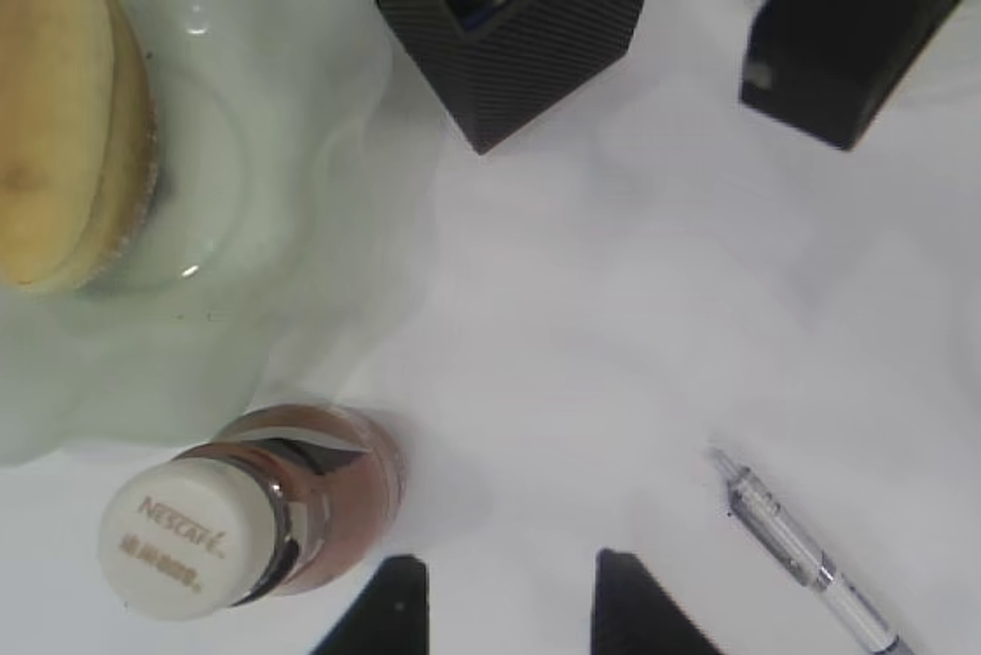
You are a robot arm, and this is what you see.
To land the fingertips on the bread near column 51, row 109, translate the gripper 142 mm left, 58 mm up and 185 mm forward.
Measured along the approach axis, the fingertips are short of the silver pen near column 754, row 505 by 188 mm.
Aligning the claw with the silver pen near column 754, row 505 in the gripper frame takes 96 mm right and 85 mm down.
